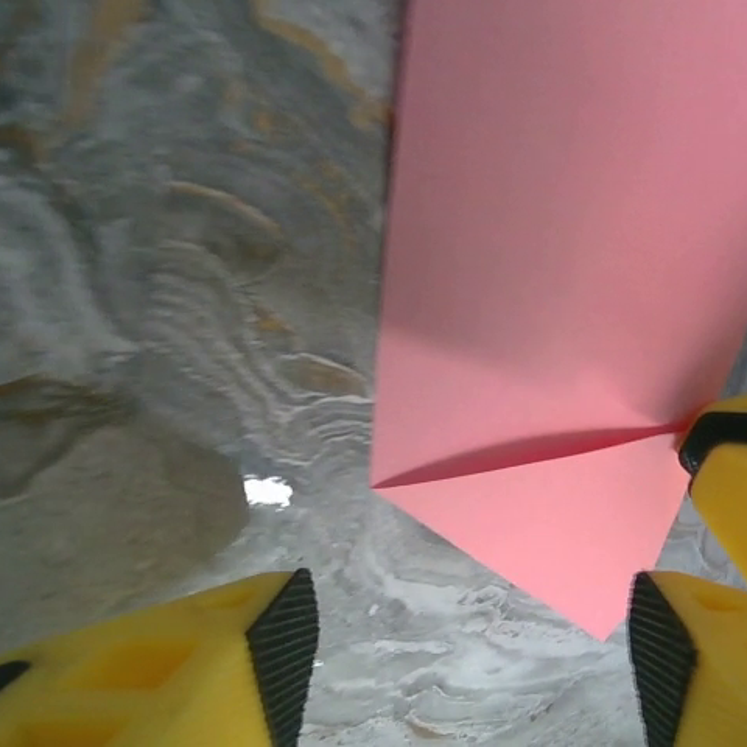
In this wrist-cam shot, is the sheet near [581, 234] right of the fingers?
yep

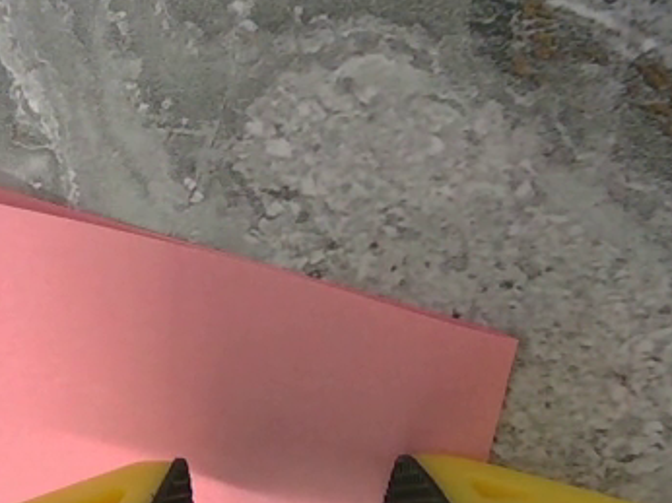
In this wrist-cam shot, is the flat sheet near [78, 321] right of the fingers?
nope

